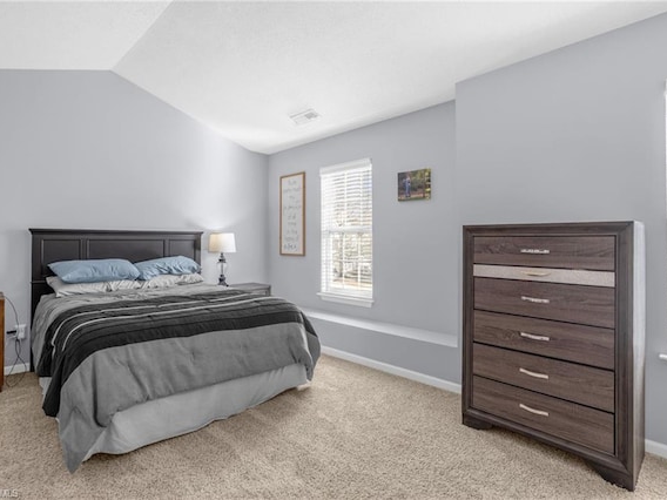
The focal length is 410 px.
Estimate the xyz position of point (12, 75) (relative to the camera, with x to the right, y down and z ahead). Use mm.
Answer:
(-2825, -1536, 3664)

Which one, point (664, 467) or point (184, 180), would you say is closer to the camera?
point (664, 467)

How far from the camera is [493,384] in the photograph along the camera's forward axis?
7.86 feet

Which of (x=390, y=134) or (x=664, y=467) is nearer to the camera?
(x=664, y=467)

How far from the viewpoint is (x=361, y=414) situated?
2.73m

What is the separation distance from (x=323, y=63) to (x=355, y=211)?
5.24 feet

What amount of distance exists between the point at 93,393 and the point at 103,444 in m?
0.29

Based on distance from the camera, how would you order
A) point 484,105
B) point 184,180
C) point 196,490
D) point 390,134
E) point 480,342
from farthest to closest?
point 184,180 → point 390,134 → point 484,105 → point 480,342 → point 196,490

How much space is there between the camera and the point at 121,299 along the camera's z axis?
318 cm

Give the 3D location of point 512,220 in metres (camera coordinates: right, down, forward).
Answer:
(1.25, -0.21, 2.82)

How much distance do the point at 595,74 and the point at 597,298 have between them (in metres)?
1.39

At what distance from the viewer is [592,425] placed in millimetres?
1996

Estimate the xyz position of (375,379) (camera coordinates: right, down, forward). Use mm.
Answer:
(353, 1090, 3414)

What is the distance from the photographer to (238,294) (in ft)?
11.2

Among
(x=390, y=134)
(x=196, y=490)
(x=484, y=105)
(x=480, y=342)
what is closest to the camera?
(x=196, y=490)

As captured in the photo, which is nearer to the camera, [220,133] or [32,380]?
[32,380]

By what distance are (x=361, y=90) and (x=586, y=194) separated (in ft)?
6.39

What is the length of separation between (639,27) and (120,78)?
173 inches

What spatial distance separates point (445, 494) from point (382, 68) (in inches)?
110

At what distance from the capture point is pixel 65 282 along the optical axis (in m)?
3.58

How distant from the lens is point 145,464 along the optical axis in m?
2.16

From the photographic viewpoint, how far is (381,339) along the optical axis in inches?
144

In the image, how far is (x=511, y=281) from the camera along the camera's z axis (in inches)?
90.9
